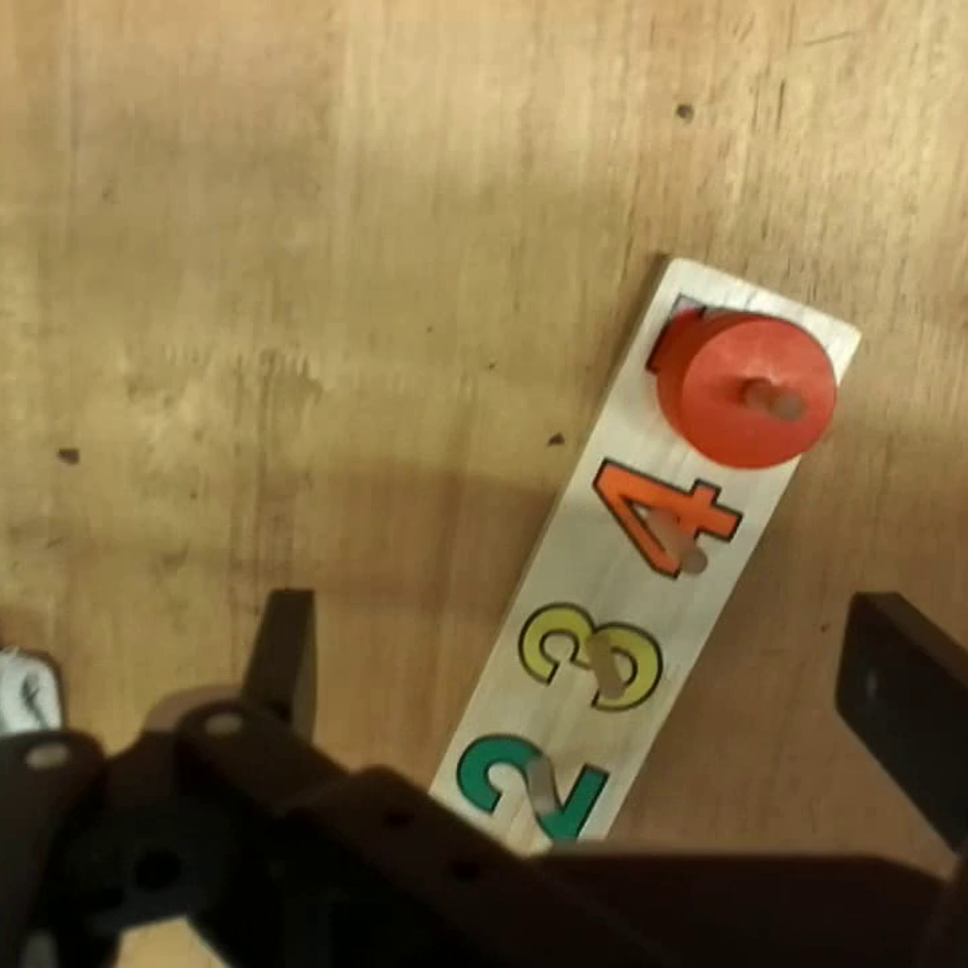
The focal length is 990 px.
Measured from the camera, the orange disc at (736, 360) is nine inches away.
